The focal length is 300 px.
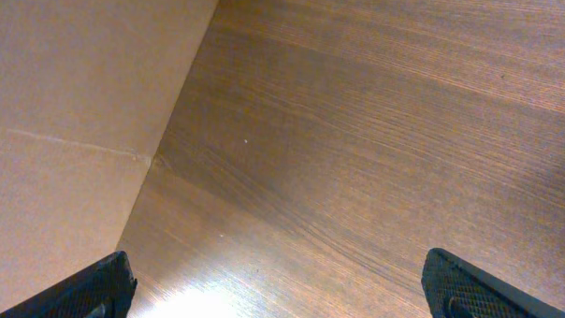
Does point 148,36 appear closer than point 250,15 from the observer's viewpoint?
Yes

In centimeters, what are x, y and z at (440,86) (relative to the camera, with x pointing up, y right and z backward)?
(9.7, 21.2, -40.7)

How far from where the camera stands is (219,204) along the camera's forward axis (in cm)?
50.4

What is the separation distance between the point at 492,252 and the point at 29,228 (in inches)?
23.93

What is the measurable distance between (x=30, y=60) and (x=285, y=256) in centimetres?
40.7

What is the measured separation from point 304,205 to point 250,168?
0.354 feet

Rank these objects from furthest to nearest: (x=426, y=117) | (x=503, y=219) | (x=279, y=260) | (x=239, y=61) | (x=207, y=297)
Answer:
1. (x=239, y=61)
2. (x=207, y=297)
3. (x=279, y=260)
4. (x=426, y=117)
5. (x=503, y=219)

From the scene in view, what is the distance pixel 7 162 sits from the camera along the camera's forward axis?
364mm

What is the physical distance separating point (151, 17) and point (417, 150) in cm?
43.5

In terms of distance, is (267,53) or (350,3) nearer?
(350,3)

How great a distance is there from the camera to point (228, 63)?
538 millimetres

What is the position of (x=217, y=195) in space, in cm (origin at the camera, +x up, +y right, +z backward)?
(-6.0, -10.9, -50.8)

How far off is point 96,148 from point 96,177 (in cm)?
5.2

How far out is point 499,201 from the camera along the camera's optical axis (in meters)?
0.364

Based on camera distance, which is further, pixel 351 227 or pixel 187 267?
pixel 187 267

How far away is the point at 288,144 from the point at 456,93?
0.795 feet

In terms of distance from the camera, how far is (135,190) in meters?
0.564

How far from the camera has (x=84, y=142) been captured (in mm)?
440

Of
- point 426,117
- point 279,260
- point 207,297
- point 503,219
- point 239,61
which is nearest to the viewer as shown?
point 503,219

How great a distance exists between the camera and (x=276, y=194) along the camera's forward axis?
0.470m

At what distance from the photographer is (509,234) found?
355 mm

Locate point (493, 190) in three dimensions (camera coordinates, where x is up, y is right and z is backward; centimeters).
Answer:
(-3.8, 25.7, -36.7)

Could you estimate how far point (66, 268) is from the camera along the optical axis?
502 millimetres
